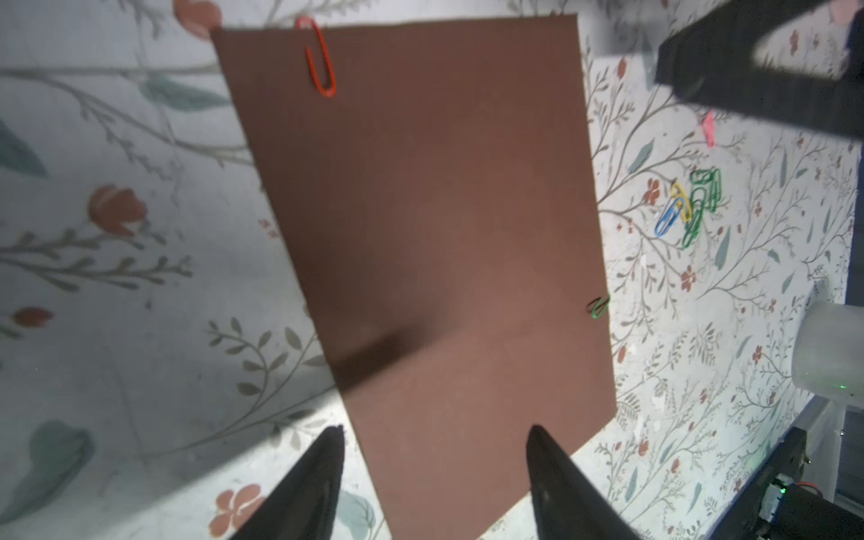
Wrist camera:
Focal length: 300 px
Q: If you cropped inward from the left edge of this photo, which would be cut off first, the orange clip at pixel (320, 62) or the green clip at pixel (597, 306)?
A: the orange clip
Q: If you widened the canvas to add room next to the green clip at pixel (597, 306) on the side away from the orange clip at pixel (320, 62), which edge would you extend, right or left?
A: right
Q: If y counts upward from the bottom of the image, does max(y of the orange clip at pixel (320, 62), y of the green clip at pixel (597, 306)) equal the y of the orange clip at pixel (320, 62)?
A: yes
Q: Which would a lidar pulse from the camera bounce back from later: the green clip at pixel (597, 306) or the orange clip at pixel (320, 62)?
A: the green clip
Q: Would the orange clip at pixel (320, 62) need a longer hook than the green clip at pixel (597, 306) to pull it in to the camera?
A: no
